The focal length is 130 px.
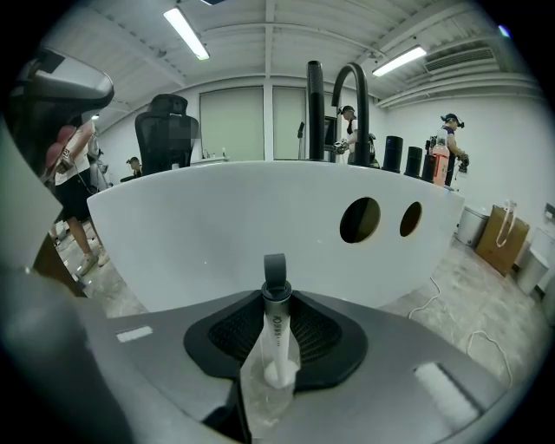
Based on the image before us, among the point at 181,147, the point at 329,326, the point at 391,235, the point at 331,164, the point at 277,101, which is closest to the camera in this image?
the point at 329,326

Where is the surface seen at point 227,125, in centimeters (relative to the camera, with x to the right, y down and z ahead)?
(-114.8, -226.3, 247.8)

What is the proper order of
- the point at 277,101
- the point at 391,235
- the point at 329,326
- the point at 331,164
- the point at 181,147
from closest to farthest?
the point at 329,326 → the point at 331,164 → the point at 391,235 → the point at 181,147 → the point at 277,101

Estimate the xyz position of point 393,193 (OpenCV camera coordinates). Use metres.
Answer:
(0.236, -0.061, 0.213)

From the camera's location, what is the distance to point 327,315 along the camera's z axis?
0.265 feet

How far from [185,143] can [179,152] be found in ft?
0.264

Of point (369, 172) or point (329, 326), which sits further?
point (369, 172)

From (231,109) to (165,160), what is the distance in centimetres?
274.3

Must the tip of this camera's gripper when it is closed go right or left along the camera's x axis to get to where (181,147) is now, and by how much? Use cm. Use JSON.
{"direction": "left", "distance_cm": 70.0}

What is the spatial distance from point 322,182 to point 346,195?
52 mm

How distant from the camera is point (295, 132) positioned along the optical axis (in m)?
2.662

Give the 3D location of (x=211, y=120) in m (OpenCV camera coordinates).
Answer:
(-1.538, -2.381, 2.371)

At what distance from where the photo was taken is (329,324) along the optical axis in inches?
3.14

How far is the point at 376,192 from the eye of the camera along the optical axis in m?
0.208

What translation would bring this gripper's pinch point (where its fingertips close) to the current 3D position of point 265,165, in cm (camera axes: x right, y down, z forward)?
(-1.1, -14.1, 8.0)

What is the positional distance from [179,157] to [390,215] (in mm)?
1198

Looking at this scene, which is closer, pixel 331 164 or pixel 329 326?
pixel 329 326

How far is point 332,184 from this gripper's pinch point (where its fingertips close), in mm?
176

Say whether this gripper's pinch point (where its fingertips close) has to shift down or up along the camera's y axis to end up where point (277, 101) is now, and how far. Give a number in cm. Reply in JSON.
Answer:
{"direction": "up", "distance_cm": 280.9}

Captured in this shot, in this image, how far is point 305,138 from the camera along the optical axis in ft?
8.872

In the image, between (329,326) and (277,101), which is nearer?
(329,326)

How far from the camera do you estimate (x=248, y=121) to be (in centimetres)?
249.9

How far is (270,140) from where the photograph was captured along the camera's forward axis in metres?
2.639

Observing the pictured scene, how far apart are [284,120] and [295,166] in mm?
3272

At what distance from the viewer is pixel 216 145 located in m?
2.634

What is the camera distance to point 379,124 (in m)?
2.405

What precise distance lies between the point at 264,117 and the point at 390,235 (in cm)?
324.4
